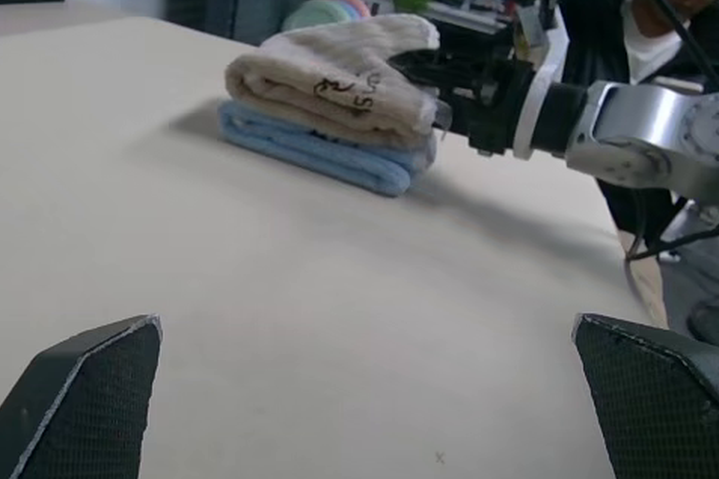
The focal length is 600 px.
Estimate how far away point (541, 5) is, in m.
0.398
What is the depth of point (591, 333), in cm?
9.5
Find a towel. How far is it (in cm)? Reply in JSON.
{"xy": [382, 169], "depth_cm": 42.2}
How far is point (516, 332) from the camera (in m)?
0.296
